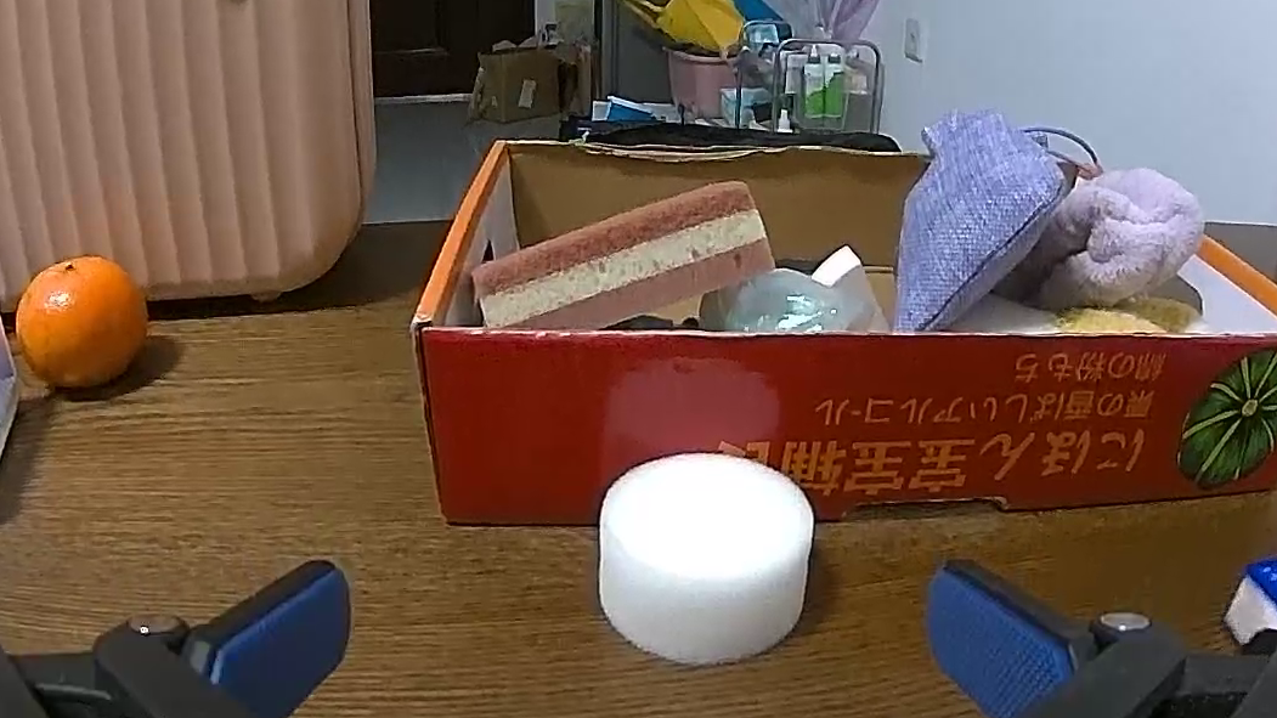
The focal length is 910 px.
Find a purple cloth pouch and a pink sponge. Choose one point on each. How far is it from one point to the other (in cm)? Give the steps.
Purple cloth pouch: at (975, 213), depth ≈ 30.0 cm
Pink sponge: at (623, 255), depth ≈ 29.6 cm
Offset in the image plane ≈ 12.3 cm
Depth offset = 30.0 - 29.6 = 0.4 cm
Total distance = sqrt(offset in the image plane^2 + depth offset^2) = sqrt(12.3^2 + 0.4^2) = 12.3 cm
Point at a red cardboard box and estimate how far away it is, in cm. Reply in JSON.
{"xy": [890, 419], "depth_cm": 26.9}
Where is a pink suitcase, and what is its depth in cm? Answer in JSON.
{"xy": [100, 68], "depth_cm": 35.3}
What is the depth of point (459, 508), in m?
0.28
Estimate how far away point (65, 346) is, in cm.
33.1
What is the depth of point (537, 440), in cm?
26.9
